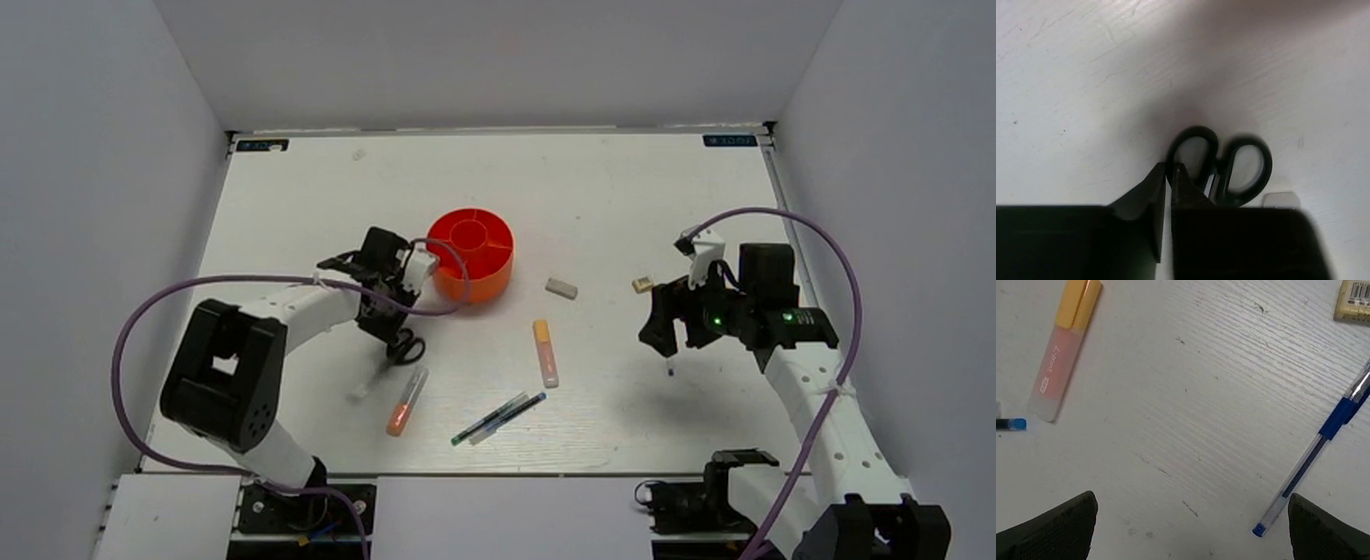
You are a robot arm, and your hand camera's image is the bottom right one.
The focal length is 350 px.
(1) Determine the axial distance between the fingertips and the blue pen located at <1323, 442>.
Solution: Around 3.2 inches forward.
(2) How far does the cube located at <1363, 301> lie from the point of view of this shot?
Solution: I'd say 8.7 inches.
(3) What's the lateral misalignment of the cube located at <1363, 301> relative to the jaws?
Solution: I'd say 4.1 inches right.
